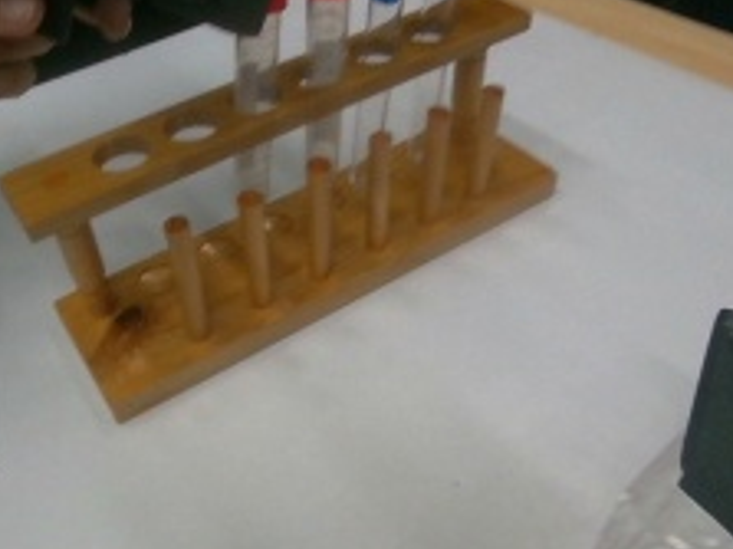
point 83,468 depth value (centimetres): 25.7
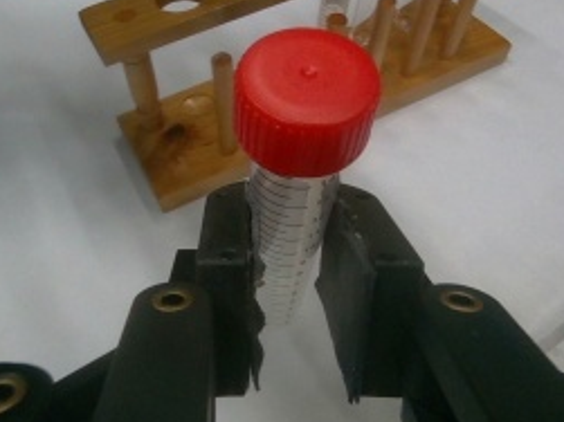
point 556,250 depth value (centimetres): 24.7
